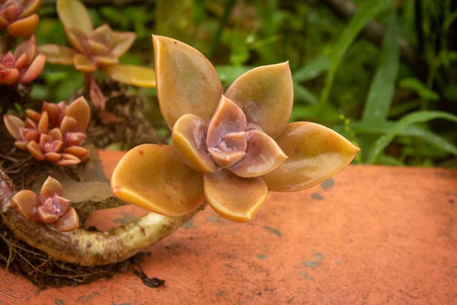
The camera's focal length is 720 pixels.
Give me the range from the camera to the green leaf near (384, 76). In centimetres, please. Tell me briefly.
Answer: I'd say 45 cm.
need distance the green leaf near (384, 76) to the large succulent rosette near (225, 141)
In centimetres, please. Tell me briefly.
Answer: Around 22 cm.
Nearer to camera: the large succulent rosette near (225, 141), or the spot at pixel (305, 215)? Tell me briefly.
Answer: the large succulent rosette near (225, 141)
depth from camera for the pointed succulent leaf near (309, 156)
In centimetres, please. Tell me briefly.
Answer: Maybe 26 cm.
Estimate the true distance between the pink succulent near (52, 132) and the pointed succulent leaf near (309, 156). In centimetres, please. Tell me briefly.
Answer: roughly 10 cm
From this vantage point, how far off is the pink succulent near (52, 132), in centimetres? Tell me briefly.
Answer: Estimated at 28 cm.
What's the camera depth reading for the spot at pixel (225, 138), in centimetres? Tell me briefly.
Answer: The camera is 26 cm from the spot at pixel (225, 138).
